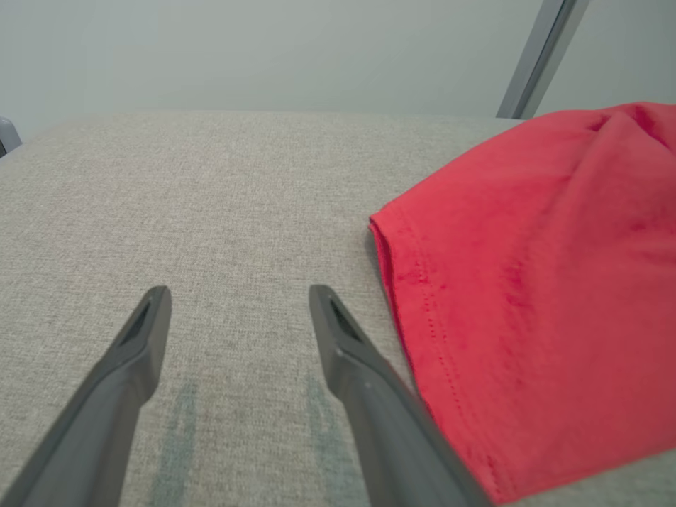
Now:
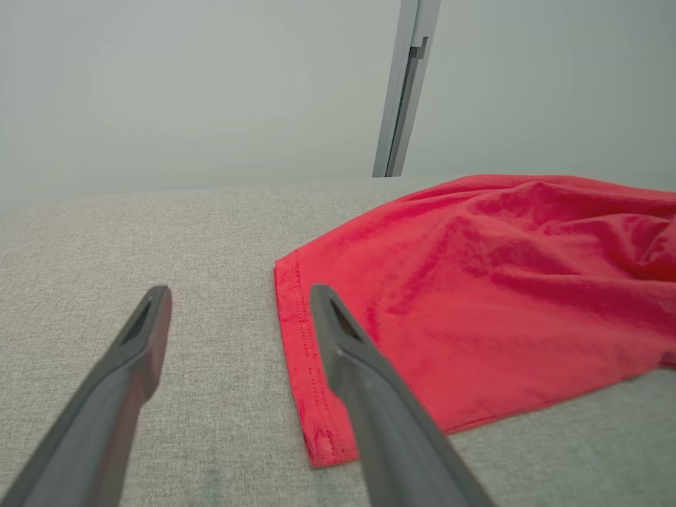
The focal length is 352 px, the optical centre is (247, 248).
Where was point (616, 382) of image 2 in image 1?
out of view
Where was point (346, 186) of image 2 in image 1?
[492, 123]
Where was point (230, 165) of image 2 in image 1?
[321, 95]
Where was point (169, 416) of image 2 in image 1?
[299, 389]
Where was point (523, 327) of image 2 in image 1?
out of view
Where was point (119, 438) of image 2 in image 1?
on the gripper
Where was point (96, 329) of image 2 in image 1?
[193, 258]
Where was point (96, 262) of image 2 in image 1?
[187, 178]
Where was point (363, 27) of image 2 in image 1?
out of view
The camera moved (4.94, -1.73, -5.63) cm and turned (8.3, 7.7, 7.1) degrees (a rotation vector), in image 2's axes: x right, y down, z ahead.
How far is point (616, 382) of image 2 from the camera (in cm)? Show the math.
Match in image 1: out of view, so can't triangulate
Estimated depth ≈ 17.6 cm
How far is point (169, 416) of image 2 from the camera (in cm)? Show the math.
Match in image 1: (299, 389)
Lens distortion: small
Without the rotation = (299, 389) rotated by (-8.3, -7.7, -7.1) degrees = (275, 444)
Shift in x = 275 - 169 = 106 px
Pixels from centre = 275 - 247 = 28 px
Depth = (focal length * move right - pixels from centre * move ahead) / shift = (352 * 4.94 - 28 * (-5.63)) / 106 = (1738.88 - (-157.64)) / 106 = 1896.52 / 106 = 17.9 cm
